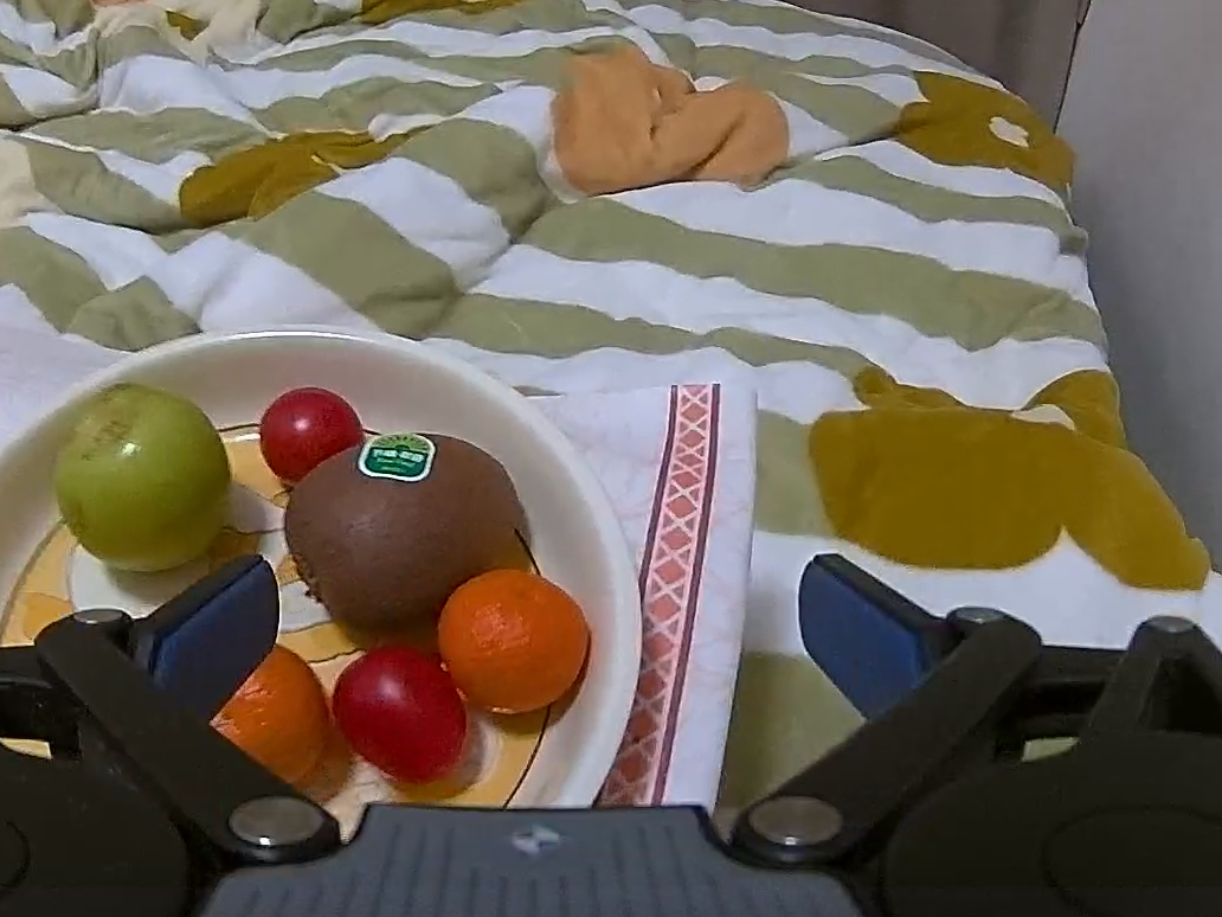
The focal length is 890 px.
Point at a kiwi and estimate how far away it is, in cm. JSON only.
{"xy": [385, 549], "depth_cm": 21.1}
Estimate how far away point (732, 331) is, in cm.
60.0
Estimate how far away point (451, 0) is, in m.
1.044
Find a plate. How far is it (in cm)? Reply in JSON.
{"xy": [2, 570], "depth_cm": 22.8}
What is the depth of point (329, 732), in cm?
20.6
